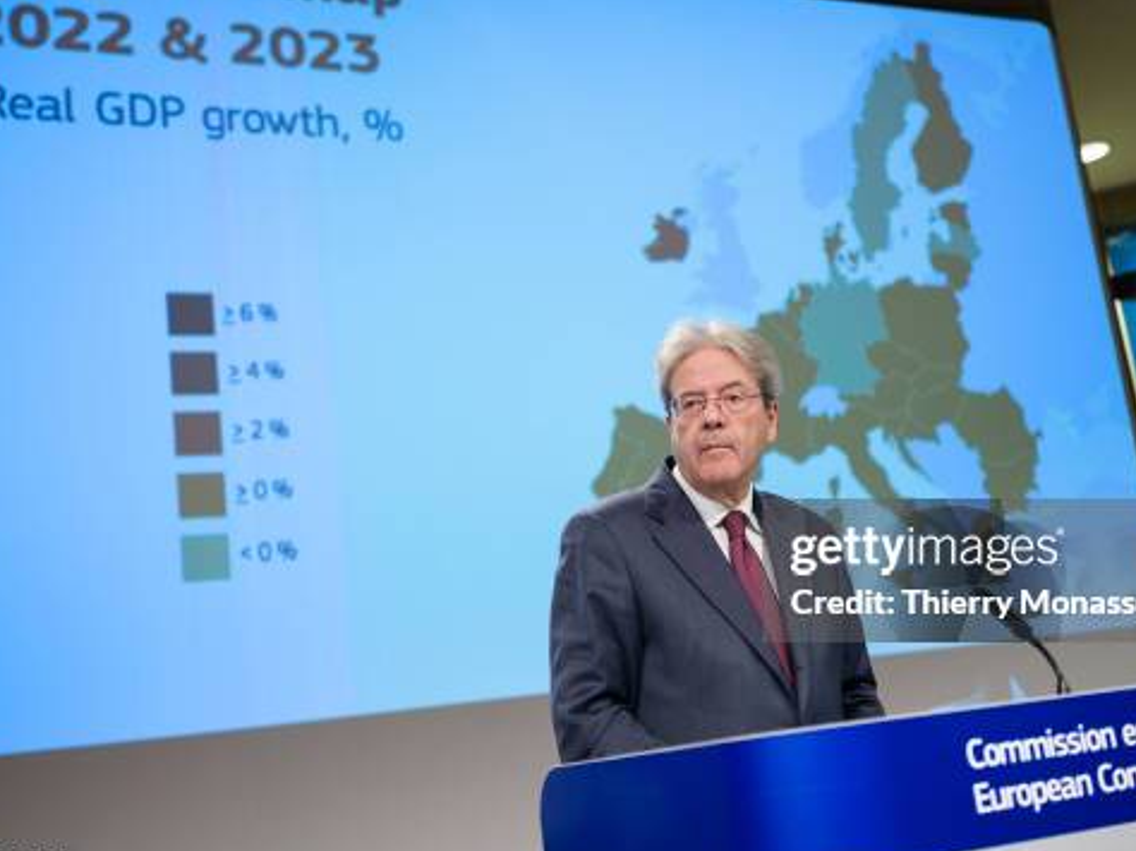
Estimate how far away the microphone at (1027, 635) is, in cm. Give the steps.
Edge pixels: (979, 586), (1071, 691)
Actual size across the line of sight ~ 12.5 cm
Size in pixels = sqrt((1071 - 979)**2 + (691 - 586)**2) = 140 px
Focal length ~ 1410 px
Depth = focal length * actual size / size in pixels = 1410 * 12.5 / 140 = 125.9 cm
